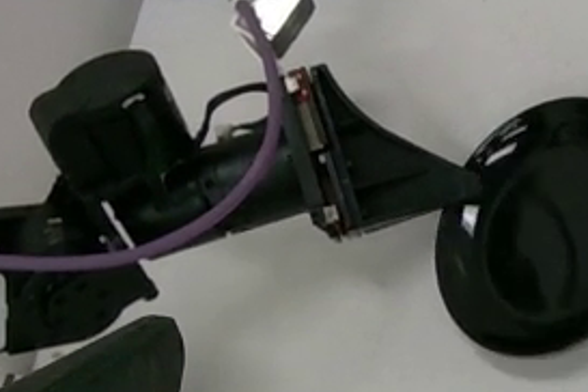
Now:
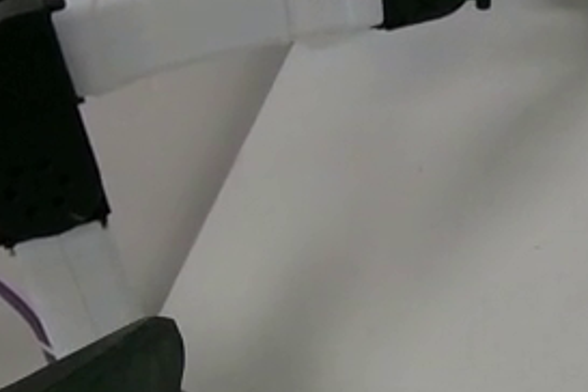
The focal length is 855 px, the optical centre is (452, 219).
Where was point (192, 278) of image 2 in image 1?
hidden
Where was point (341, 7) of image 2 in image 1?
moved
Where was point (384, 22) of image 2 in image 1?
moved
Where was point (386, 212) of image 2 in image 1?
hidden
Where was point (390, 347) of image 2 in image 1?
[294, 343]
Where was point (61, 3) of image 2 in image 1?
moved
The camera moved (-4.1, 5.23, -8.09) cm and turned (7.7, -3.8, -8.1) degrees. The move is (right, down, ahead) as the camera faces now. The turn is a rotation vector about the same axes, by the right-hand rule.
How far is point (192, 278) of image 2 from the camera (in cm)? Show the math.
Same point in image 1: hidden, so can't triangulate
Estimated depth: about 90.4 cm
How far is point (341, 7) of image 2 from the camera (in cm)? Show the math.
Same point in image 1: it moved, so can't triangulate
Estimated depth: about 48.1 cm
